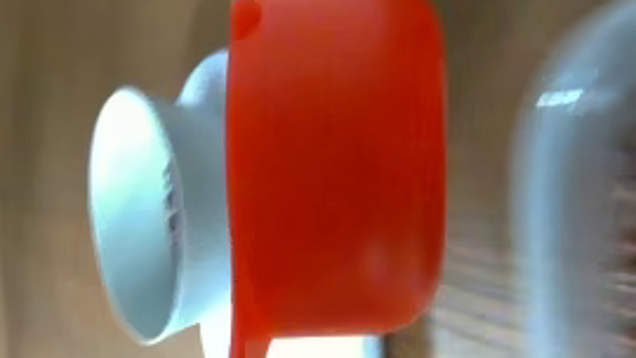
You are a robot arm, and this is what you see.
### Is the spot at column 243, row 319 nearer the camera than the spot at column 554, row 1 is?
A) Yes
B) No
A

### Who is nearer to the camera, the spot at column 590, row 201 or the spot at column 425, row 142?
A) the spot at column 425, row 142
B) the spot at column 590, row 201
A

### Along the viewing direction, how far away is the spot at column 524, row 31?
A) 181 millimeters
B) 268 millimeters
B

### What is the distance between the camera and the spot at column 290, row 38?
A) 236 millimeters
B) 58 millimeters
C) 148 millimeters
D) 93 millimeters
D

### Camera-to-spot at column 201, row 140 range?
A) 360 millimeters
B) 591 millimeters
A

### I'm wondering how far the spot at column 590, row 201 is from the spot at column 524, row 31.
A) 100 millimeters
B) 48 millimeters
A

